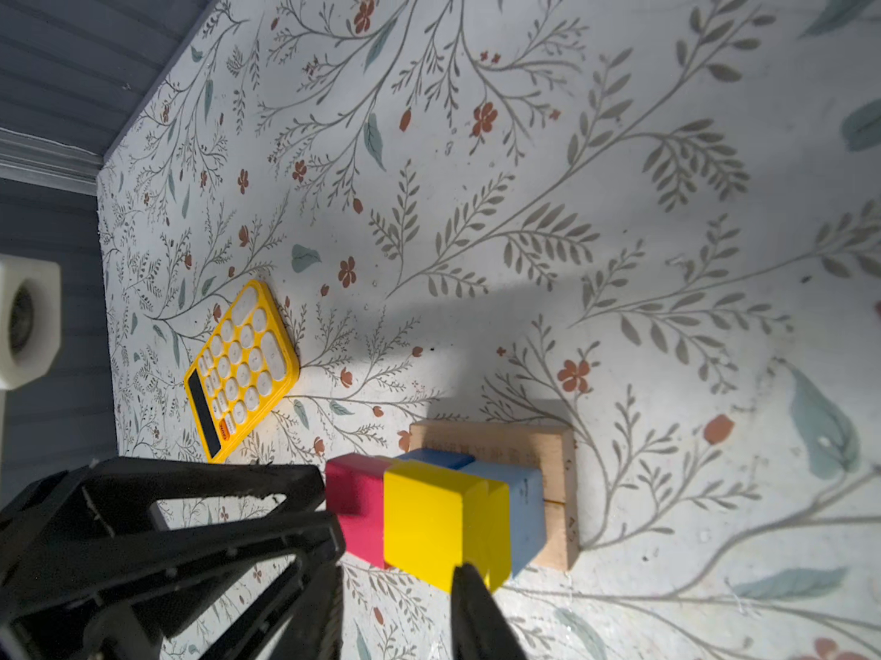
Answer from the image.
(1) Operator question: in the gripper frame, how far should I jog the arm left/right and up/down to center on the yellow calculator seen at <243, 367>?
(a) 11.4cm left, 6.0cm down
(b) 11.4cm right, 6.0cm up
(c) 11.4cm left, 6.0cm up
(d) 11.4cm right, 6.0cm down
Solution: (a) 11.4cm left, 6.0cm down
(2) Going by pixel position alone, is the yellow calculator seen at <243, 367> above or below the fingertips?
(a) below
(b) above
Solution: (b) above
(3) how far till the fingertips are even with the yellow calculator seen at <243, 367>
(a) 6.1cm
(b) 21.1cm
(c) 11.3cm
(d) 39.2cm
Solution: (b) 21.1cm
